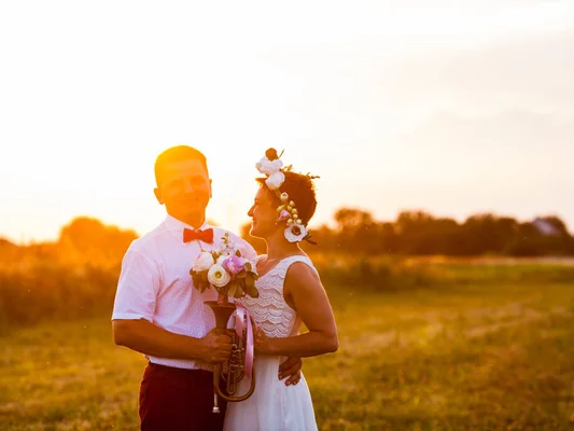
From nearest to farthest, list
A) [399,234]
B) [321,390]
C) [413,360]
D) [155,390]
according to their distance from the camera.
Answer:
[155,390], [321,390], [413,360], [399,234]

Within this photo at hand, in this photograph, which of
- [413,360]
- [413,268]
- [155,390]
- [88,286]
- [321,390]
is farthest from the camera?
[413,268]

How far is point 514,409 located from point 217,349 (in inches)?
253

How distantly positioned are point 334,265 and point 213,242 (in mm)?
25772

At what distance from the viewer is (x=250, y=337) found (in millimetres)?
4311

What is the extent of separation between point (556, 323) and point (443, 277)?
15535mm

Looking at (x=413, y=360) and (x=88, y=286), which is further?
(x=88, y=286)

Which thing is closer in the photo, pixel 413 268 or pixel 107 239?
pixel 107 239

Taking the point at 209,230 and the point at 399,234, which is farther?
the point at 399,234

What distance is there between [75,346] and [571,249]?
2114 inches

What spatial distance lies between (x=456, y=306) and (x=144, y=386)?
2125 cm

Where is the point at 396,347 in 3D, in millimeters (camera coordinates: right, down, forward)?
(2073, 2491, 14985)

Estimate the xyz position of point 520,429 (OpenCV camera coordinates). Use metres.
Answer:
(2.57, 2.35, 8.75)

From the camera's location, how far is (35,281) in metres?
18.3

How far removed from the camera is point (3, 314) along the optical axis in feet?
57.0

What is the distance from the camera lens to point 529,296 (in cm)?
2990

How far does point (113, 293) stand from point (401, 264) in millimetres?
15511

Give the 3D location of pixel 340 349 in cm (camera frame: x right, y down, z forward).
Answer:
(100, 249, 1474)

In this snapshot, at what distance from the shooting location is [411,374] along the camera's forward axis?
474 inches

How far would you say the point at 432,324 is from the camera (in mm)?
19183

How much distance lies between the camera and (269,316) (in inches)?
185

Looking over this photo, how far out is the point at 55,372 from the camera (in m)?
12.1

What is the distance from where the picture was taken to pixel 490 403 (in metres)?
10.1
